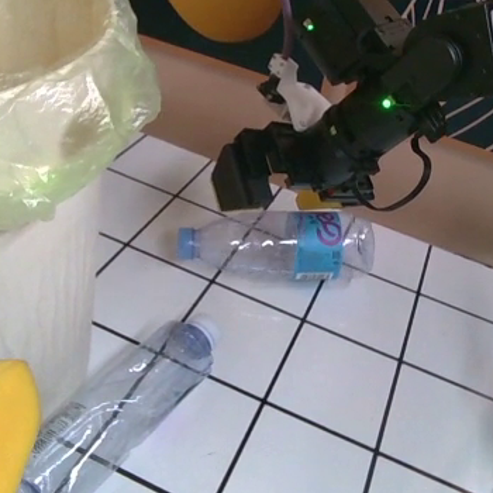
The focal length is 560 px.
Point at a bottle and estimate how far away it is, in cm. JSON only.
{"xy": [272, 245], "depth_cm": 57.5}
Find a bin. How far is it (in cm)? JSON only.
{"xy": [16, 35], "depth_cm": 39.4}
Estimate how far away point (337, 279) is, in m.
0.602
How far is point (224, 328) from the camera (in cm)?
51.9
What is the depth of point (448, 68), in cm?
34.3
